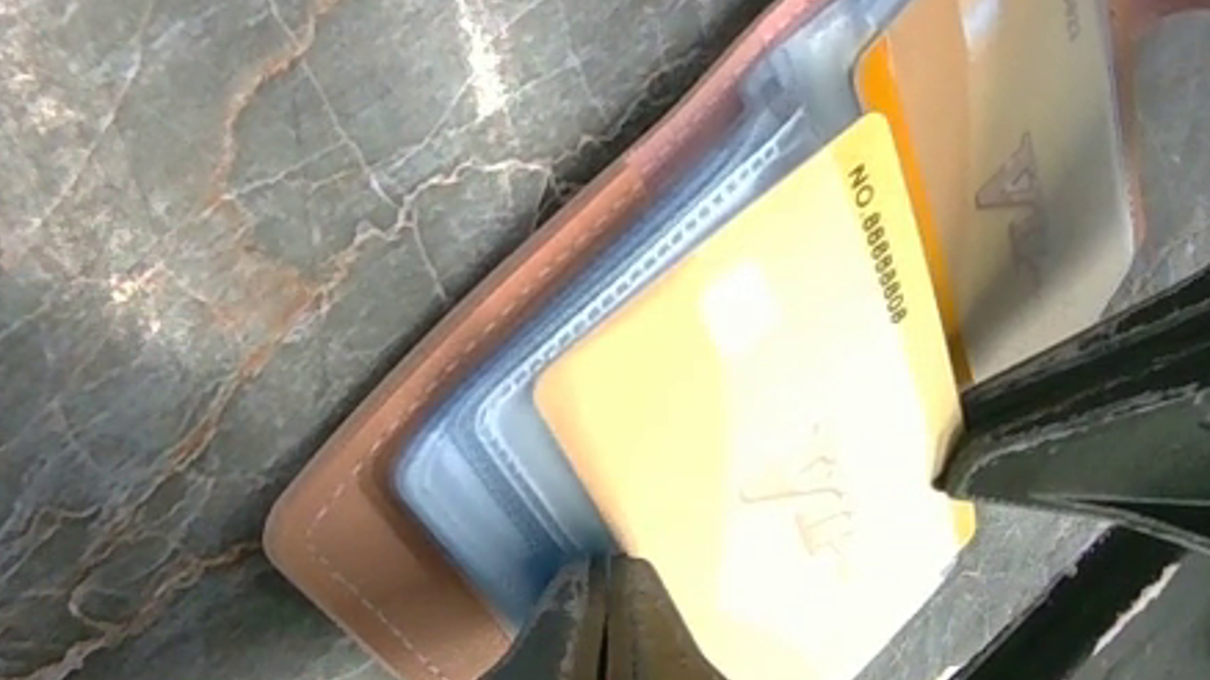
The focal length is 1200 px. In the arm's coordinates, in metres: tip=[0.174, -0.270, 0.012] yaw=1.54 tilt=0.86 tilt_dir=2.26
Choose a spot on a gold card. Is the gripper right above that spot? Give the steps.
Gold card: pixel (750, 407)
Where the gripper would land: (563, 565)
Offset right in the image ≈ 0.020 m
Offset up in the image ≈ 0.021 m
Image right, in the arm's axes = (cos(yaw), sin(yaw)) = (cos(1.54), sin(1.54)) = (0.031, 1.000)
Image up, in the arm's axes = (-sin(yaw), cos(yaw)) = (-1.000, 0.031)
Move = offset right × image right + offset up × image up = 0.020 × (0.031, 1.000) + 0.021 × (-1.000, 0.031) = (-0.020, 0.021) m
Target = tip + move = (0.174, -0.270) + (-0.020, 0.021) = (0.154, -0.249) m
Length of the move = √((-0.020)² + 0.021²) = 0.029 m
Lined up (within 0.02 m)? 0.029 ≥ 0.02, so no
